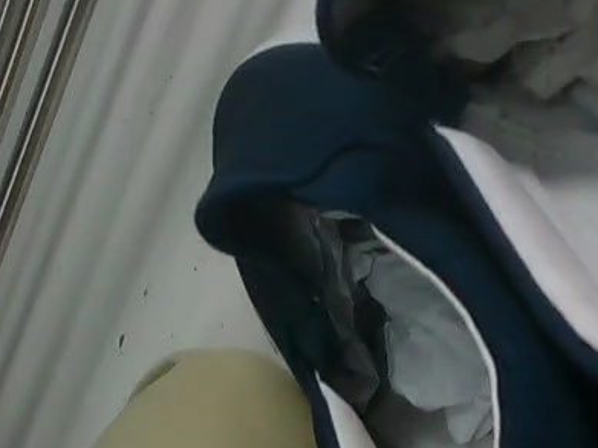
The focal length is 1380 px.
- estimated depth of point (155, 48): 63.2 centimetres
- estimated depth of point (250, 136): 36.5 centimetres
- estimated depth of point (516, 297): 28.4 centimetres
